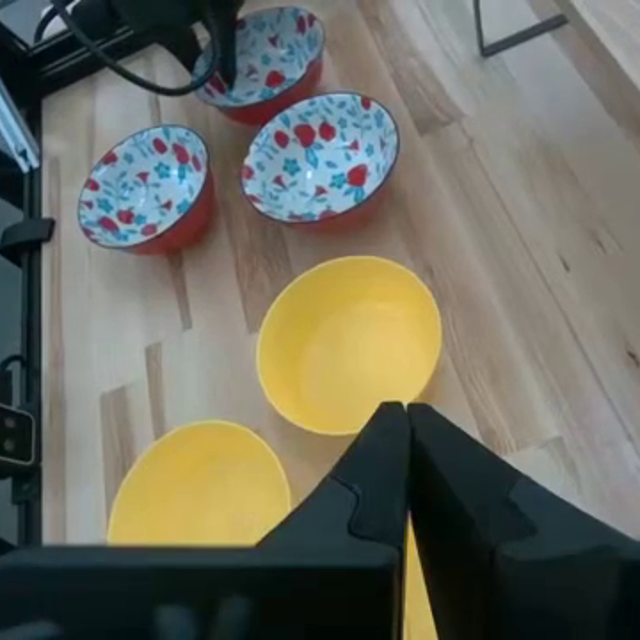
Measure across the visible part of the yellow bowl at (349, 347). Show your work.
Real span: about 12.0 cm
Opposite edges: (265, 390), (431, 294)
Span in pixels = sqrt((431 - 265)^2 + (390 - 294)^2) = 192 px
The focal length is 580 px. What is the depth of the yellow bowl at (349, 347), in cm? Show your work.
Distance from the camera = focal length * real span / span in pixels = 580 * 12.0 / 192 = 36.2 cm
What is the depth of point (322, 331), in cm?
40.7
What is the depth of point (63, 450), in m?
0.441
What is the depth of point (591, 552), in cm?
4.0
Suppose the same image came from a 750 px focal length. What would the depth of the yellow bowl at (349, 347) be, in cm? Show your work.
Distance from the camera = focal length * real span / span in pixels = 750 * 12.0 / 192 = 46.9 cm
